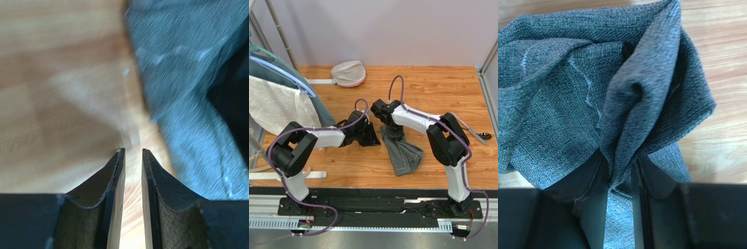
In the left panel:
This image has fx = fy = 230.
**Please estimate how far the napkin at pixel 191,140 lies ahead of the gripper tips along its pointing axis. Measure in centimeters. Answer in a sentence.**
Along the tool axis, the napkin at pixel 191,140 sits beyond the tool tip by 2.6 centimeters.

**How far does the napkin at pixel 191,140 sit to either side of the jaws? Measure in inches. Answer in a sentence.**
The arm's lateral step to align the jaws with the napkin at pixel 191,140 is 1.8 inches right.

